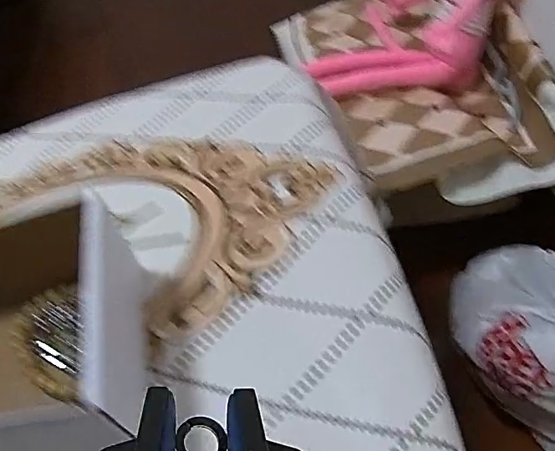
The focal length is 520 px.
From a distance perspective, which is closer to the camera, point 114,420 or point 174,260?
point 114,420

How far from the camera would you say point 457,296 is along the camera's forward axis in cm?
67.2

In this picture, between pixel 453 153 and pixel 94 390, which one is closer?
pixel 94 390

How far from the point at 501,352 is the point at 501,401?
0.092 meters

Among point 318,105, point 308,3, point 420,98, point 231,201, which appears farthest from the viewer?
point 308,3

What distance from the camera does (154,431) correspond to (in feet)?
0.311

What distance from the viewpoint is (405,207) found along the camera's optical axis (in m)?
0.704

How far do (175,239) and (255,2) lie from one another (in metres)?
1.345

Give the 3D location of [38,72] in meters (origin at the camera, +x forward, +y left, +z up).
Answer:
(1.436, 0.723, 0.495)

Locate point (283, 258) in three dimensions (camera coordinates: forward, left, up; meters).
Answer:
(0.295, -0.004, -0.019)

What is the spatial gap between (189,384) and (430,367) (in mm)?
124

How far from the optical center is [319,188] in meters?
0.325

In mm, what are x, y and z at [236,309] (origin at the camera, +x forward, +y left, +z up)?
(278, 22, -46)

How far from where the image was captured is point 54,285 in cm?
29.3

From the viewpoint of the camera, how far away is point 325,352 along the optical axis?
255 millimetres

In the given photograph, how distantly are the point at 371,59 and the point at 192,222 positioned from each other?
54.8cm

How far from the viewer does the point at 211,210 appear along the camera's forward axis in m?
0.327

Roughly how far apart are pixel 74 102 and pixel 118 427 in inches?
49.02

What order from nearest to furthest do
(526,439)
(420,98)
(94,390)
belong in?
(94,390) < (526,439) < (420,98)

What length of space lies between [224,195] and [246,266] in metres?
0.060

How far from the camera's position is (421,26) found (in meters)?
0.824

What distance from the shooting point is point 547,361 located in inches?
19.13

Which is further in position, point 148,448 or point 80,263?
point 80,263
